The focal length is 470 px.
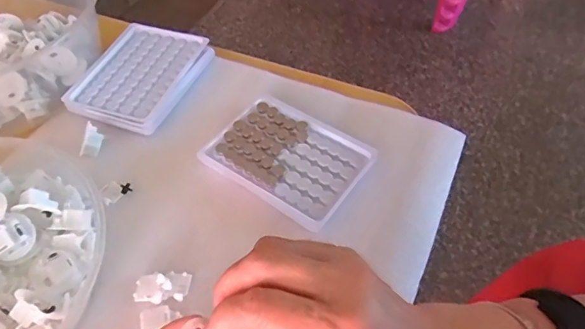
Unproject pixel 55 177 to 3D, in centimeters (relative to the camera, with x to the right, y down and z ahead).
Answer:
(-19.5, 1.1, 38.5)

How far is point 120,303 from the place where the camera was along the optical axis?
0.341 meters

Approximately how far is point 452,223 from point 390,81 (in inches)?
22.13

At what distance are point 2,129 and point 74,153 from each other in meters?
0.095

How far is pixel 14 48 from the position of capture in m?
0.487

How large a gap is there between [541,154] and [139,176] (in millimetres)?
1286

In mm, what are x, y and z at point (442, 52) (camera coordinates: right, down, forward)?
(539, -403, 1686)

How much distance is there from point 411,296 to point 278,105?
0.208 metres

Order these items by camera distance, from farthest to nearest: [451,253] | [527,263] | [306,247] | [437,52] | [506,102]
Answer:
[437,52], [506,102], [451,253], [527,263], [306,247]

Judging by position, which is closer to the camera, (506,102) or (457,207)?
(457,207)

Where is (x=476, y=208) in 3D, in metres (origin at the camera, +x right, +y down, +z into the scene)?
(0.482, 0.115, 1.232)

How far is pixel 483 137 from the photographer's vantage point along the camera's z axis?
137.7 cm

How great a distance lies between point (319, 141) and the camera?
41.8cm

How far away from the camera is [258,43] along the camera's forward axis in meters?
1.709

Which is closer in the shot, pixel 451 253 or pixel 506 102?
pixel 451 253

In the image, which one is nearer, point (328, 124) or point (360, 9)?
point (328, 124)

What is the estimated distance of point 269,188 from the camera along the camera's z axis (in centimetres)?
38.5

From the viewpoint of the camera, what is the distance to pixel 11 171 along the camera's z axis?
0.396 m

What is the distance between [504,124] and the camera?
143.1 centimetres

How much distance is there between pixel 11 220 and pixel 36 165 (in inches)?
2.98

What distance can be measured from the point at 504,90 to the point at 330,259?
152.0 centimetres

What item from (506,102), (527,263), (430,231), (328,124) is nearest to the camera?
(430,231)

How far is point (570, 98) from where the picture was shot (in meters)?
1.542
